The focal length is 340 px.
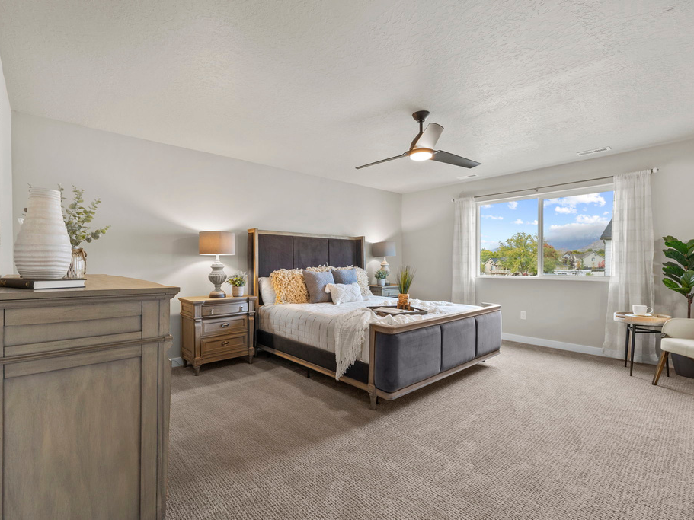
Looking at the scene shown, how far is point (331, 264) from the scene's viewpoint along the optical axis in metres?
5.33

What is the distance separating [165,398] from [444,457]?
1678 mm

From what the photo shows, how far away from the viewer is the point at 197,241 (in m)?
4.18

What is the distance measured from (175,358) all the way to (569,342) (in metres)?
5.12

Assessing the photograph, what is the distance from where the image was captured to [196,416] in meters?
2.63

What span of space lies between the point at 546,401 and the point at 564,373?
983 mm

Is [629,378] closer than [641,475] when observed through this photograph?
No

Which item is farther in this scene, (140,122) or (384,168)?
(384,168)

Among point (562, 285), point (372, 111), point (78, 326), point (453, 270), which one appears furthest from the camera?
point (453, 270)

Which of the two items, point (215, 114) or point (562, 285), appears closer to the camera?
point (215, 114)

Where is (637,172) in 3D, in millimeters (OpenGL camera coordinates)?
(3475, 1050, -4188)

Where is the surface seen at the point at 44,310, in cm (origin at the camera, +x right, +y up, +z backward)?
(-100, -17, -111)

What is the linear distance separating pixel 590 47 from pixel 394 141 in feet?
6.32

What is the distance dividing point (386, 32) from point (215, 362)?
12.0ft

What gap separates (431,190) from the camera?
6309 millimetres

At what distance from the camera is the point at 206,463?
2.04 metres

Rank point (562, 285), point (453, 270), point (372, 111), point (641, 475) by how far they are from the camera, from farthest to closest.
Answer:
point (453, 270)
point (562, 285)
point (372, 111)
point (641, 475)

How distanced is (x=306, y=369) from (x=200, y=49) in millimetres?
3066

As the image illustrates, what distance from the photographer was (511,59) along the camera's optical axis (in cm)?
230

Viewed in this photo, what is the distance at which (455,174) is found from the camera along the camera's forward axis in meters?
5.26

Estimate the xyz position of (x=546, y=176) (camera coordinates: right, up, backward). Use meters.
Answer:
(2.85, 1.20, -4.96)

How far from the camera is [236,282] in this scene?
402 centimetres

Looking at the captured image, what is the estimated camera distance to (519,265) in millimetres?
5386
